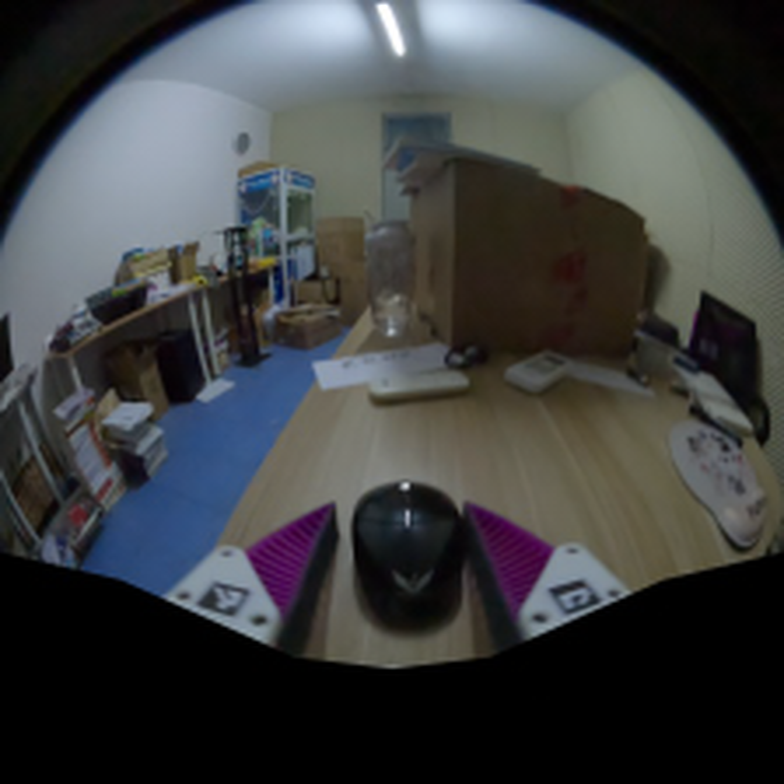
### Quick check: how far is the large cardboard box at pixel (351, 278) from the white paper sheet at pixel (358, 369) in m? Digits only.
2.908

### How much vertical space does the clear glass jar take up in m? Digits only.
0.203

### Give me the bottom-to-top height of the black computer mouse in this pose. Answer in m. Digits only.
0.042

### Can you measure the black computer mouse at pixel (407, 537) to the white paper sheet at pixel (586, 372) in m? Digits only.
0.430

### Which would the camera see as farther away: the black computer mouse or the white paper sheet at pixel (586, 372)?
white paper sheet

